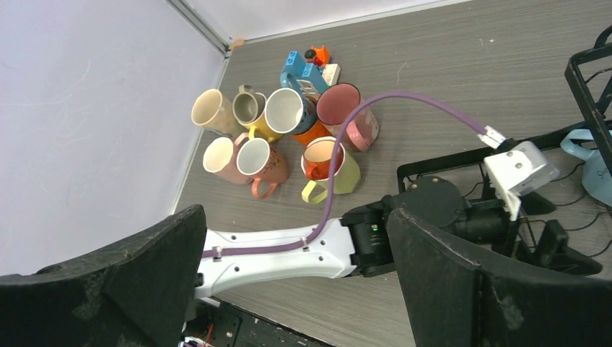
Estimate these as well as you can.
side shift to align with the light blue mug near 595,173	Right by 36.2 cm.
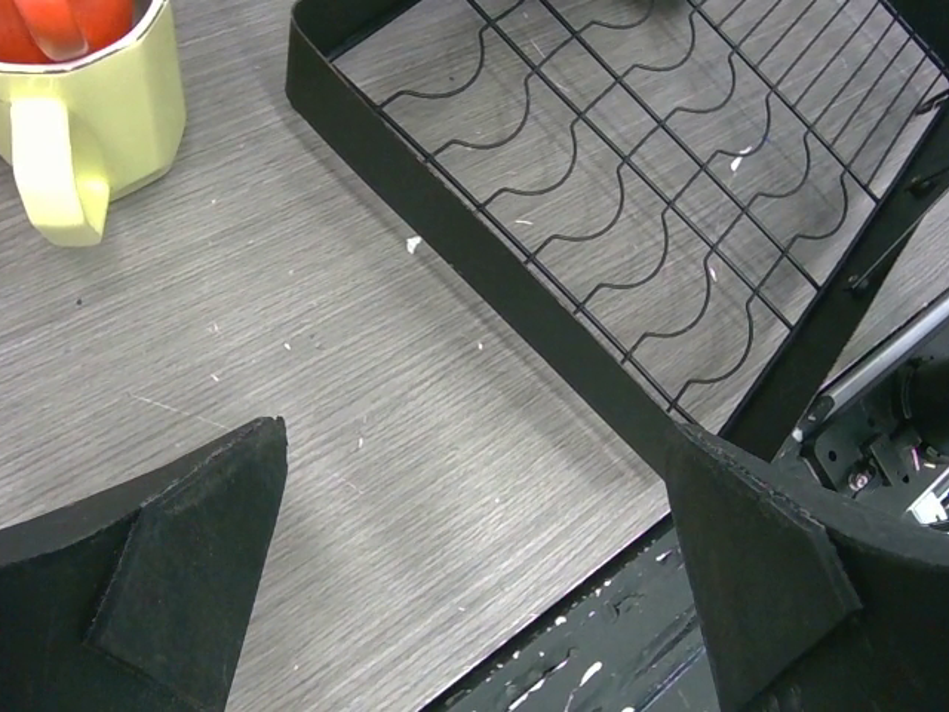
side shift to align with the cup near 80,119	Left by 13.2 cm.
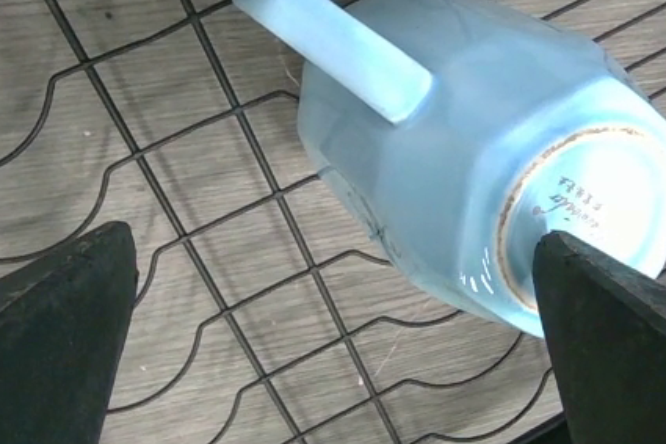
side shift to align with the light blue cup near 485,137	Right by 3.3 cm.
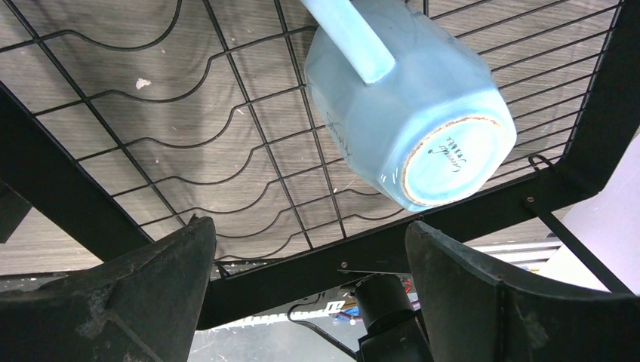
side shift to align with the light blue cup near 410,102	Right by 4.0 cm.
